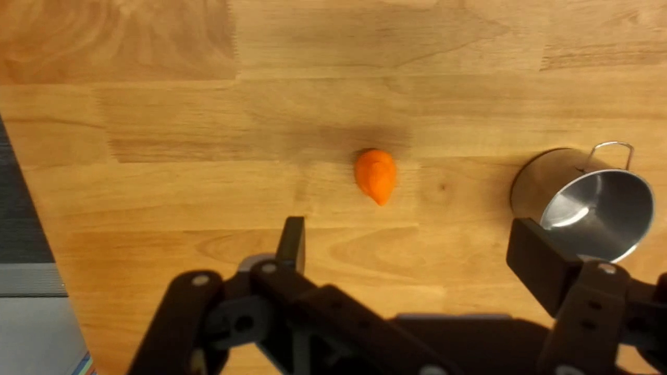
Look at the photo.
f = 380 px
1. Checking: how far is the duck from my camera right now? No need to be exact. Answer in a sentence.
In this image, the depth of the duck is roughly 13 inches.
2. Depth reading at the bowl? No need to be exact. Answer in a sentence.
The distance between the lens and the bowl is 13 inches.
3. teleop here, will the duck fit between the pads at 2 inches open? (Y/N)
Y.
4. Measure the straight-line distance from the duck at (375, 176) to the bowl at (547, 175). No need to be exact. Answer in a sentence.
In the real scene, the duck and the bowl are separated by 6 inches, point to point.
